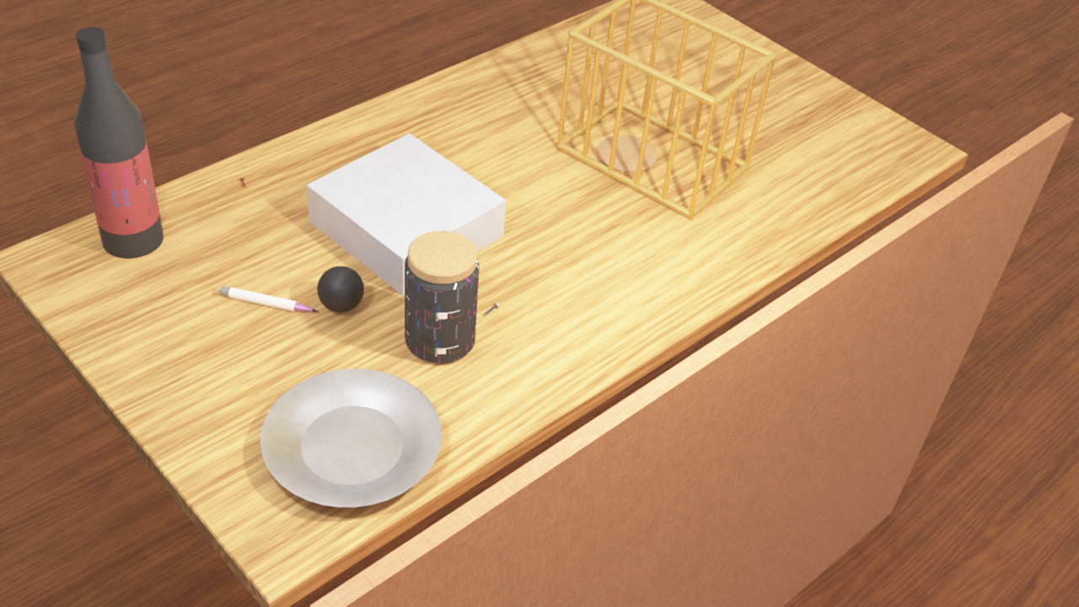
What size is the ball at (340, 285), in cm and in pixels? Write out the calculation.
True size: about 5.6 cm
Endpoints: (340, 265), (340, 312)
Size in the image = 312 - 265 = 47 px
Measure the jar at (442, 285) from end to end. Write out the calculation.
True size: about 15.8 cm
Endpoints: (442, 230), (442, 362)
Size in the image = 362 - 230 = 132 px
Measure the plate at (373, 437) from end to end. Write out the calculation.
True size: about 19.5 cm
Endpoints: (260, 437), (441, 437)
Size in the image = 441 - 260 = 181 px
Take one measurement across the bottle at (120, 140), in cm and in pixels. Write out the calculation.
True size: about 7.5 cm
Endpoints: (80, 150), (144, 135)
Size in the image = sqrt((144 - 80)^2 + (150 - 135)^2) = 66 px
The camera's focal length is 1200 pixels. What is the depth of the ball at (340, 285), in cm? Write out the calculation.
Depth = focal length * true size / size in the image = 1200 * 5.6 / 47 = 143.0 cm
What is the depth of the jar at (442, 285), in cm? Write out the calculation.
Depth = focal length * true size / size in the image = 1200 * 15.8 / 132 = 143.6 cm
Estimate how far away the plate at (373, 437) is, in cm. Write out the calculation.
Depth = focal length * true size / size in the image = 1200 * 19.5 / 181 = 129.3 cm
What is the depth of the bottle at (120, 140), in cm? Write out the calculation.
Depth = focal length * true size / size in the image = 1200 * 7.5 / 66 = 136.4 cm
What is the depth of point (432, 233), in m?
1.373
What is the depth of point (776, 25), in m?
3.599
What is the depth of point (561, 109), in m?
1.697
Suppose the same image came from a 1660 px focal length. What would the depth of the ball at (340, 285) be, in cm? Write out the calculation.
Depth = focal length * true size / size in the image = 1660 * 5.6 / 47 = 197.8 cm
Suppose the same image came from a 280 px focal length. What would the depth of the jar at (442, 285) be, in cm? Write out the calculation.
Depth = focal length * true size / size in the image = 280 * 15.8 / 132 = 33.5 cm
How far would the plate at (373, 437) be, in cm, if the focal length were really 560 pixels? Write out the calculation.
Depth = focal length * true size / size in the image = 560 * 19.5 / 181 = 60.3 cm
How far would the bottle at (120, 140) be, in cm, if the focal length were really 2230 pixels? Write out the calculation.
Depth = focal length * true size / size in the image = 2230 * 7.5 / 66 = 253.4 cm
